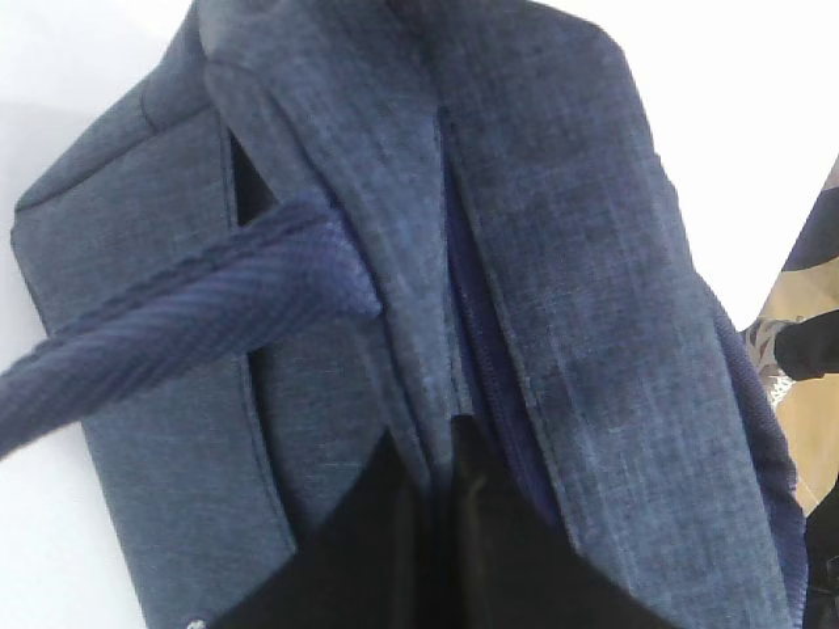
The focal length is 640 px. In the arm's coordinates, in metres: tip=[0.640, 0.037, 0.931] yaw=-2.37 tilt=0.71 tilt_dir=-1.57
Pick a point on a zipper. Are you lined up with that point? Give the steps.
Zipper: pixel (488, 361)
Going straight down, the gripper lands at: (215, 418)
Offset right in the picture ≈ 0.003 m
Offset up in the picture ≈ 0.022 m
Picture right, in the arm's axes = (cos(yaw), sin(yaw)) = (cos(-2.37), sin(-2.37)) = (-0.717, -0.697)
Picture up, in the arm's axes = (-sin(yaw), cos(yaw)) = (0.697, -0.717)
Move = offset right * picture right + offset up * picture up = 0.003 * (-0.717, -0.697) + 0.022 * (0.697, -0.717) = (0.013, -0.018) m
Goal = tip + move = (0.640, 0.037) + (0.013, -0.018) = (0.653, 0.019) m
Length of the move = sqrt(0.013^2 + (-0.018)^2) = 0.022 m
Lined up (within 0.02 m)? 0.022 >= 0.02, so no
